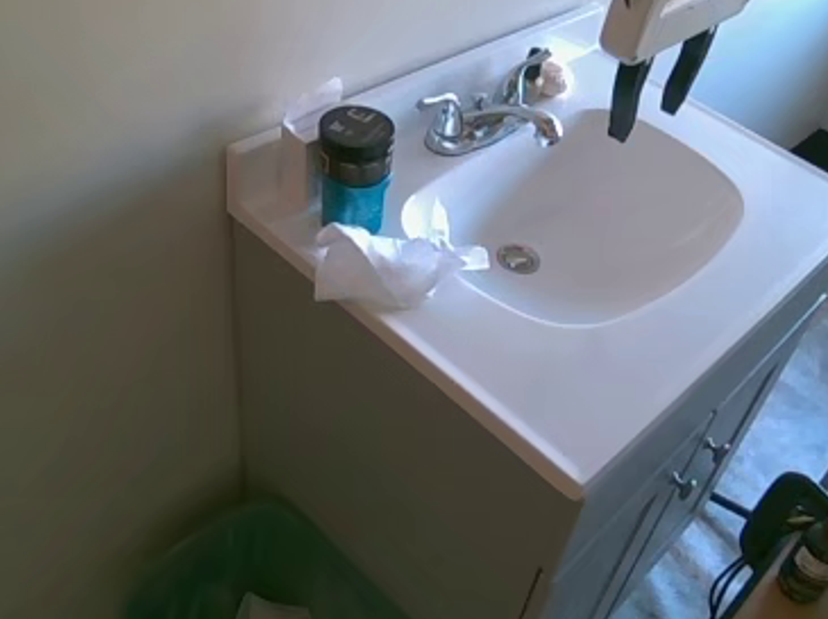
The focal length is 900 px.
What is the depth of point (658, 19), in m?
0.729
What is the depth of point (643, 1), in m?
0.704
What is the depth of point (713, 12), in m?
0.796
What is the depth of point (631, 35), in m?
0.719
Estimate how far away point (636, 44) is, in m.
0.724
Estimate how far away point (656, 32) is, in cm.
73.9
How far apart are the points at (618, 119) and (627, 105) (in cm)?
2.1
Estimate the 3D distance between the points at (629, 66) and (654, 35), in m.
0.046
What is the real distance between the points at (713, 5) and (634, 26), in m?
0.118
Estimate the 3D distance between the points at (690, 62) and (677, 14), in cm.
11.2
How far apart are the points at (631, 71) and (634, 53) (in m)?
0.052
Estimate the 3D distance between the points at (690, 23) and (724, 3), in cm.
5.3
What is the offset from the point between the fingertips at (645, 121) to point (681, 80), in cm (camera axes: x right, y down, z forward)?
3.5, -3.9, 0.1
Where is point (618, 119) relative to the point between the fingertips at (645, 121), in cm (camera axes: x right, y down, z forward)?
-3.4, 0.5, -4.1
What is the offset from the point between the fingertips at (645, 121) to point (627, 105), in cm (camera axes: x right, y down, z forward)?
-2.9, -0.4, -5.9
